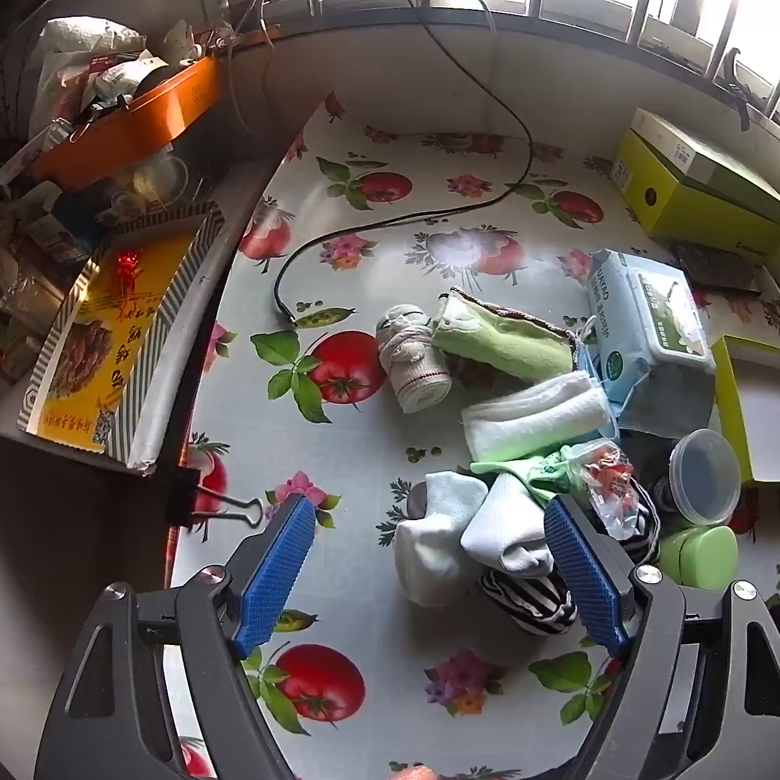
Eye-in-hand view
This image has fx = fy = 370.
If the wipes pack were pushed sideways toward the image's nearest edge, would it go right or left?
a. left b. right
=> b. right
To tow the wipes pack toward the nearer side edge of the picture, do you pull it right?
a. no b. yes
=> b. yes
